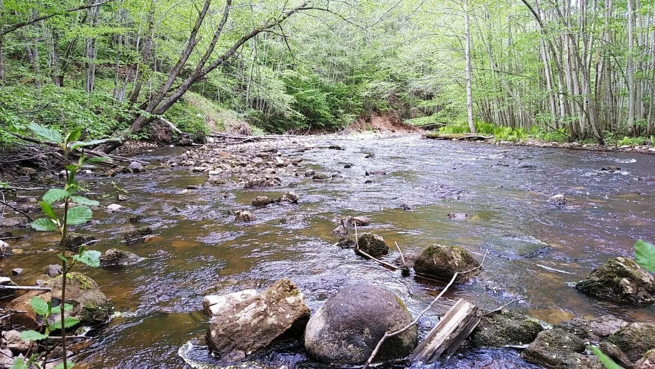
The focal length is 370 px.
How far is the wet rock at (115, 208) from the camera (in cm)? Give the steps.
Opposite edges: (106, 208), (125, 208)
Real span ≈ 30.4 cm
Apparent span = 125 - 106 = 19 px
Depth = focal length · real span / apparent span = 370 · 30.4 / 19 = 592.0 cm
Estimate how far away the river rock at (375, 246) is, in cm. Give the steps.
Opposite edges: (358, 247), (388, 247)
Real span ≈ 32.8 cm
Apparent span = 388 - 358 = 30 px
Depth = focal length · real span / apparent span = 370 · 32.8 / 30 = 404.5 cm
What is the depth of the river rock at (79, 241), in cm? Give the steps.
Opposite edges: (66, 236), (96, 239)
Real span ≈ 34.1 cm
Apparent span = √((96 - 66)² + (239 - 236)²) = 30 px
Depth = focal length · real span / apparent span = 370 · 34.1 / 30 = 420.6 cm
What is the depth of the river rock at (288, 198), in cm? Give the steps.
Opposite edges: (279, 196), (299, 198)
Real span ≈ 34.3 cm
Apparent span = √((299 - 279)² + (198 - 196)²) = 20 px
Depth = focal length · real span / apparent span = 370 · 34.3 / 20 = 634.5 cm
